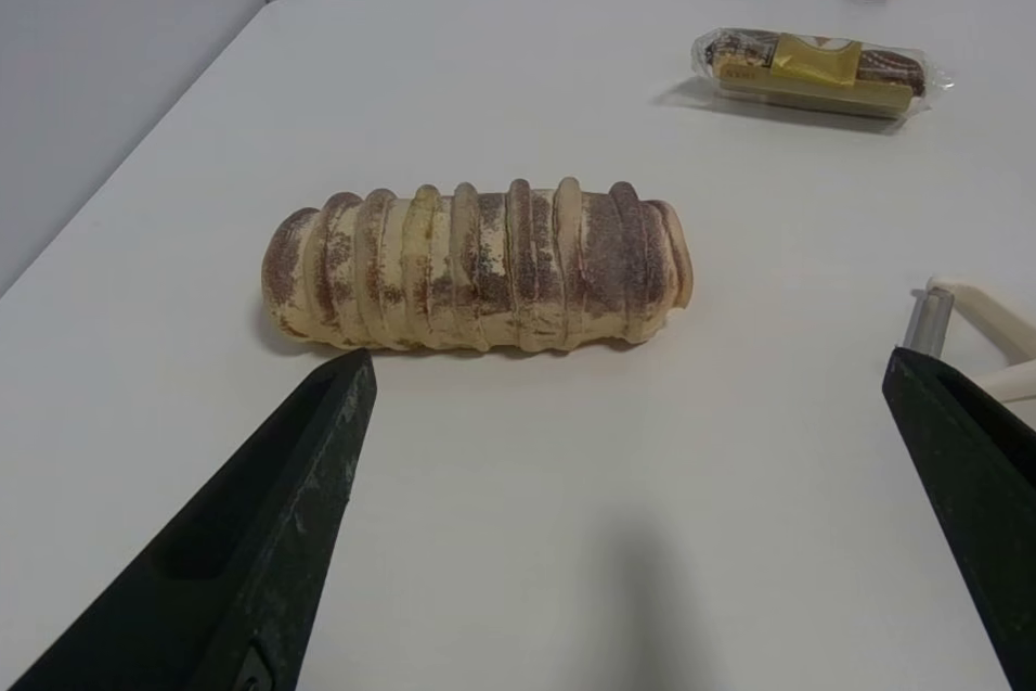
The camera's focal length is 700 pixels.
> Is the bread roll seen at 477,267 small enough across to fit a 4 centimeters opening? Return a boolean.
False
